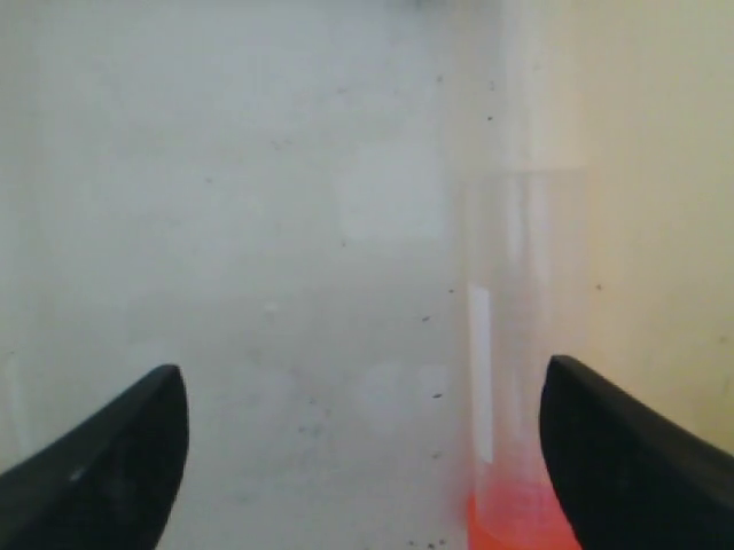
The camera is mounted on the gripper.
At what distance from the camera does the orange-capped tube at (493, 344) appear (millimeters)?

The camera is 156 mm from the orange-capped tube at (493, 344).

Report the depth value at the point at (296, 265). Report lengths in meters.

Its depth is about 0.149 m.

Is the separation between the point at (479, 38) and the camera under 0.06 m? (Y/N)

N

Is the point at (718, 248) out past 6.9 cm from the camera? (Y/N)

Y

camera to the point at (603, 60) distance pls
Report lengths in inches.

Depth: 5.8 in.

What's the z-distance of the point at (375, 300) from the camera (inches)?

It's 6.0 in away.

